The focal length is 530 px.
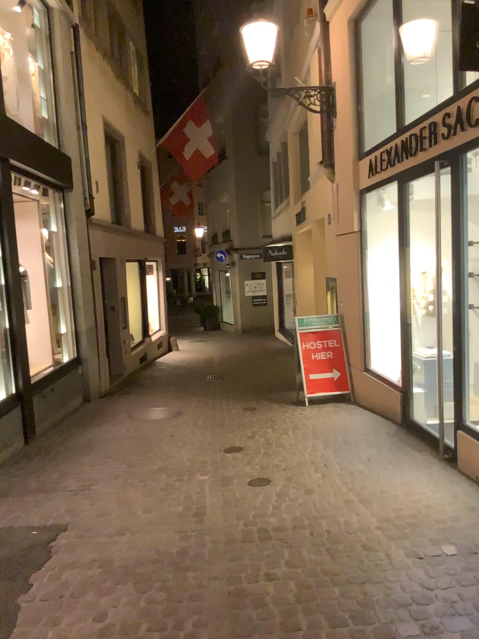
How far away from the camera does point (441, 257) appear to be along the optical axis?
164 inches

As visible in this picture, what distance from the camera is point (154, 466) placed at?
4.74 m

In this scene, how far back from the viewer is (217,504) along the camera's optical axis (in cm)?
384

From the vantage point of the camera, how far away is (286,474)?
172 inches

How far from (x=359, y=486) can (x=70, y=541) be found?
81.7 inches

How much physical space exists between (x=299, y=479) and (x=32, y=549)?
201 cm

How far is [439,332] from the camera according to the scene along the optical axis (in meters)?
4.28

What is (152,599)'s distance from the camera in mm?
2701

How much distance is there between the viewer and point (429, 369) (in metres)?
4.47

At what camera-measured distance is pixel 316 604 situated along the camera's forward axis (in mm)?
2578

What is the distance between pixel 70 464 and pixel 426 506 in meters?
3.11

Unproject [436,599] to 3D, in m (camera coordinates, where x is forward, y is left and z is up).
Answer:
(2.56, -0.95, -1.38)

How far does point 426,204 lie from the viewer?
171 inches

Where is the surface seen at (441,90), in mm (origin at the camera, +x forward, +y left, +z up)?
(4246, -1627, 1782)

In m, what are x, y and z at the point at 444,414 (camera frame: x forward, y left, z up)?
(4.27, -1.66, -0.82)

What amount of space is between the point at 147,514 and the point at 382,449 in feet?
7.09

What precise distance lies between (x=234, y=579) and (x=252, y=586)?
120 mm
